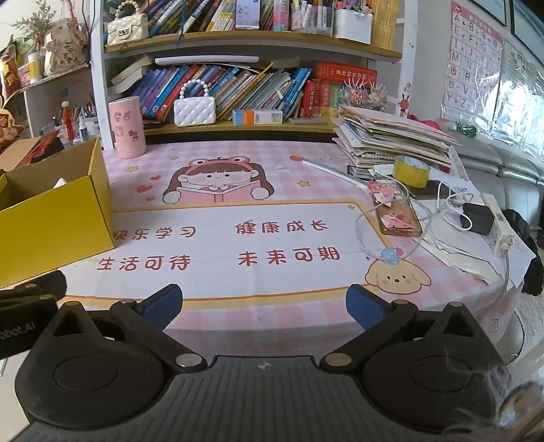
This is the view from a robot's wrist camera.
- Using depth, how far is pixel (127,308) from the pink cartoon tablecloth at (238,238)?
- I get 0.290 metres.
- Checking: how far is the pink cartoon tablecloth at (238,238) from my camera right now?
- The camera is 0.370 metres from the pink cartoon tablecloth at (238,238).
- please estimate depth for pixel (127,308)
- Depth: 0.080 metres.
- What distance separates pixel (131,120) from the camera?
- Roughly 0.571 metres.
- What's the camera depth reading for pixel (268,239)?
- Depth: 0.370 metres.
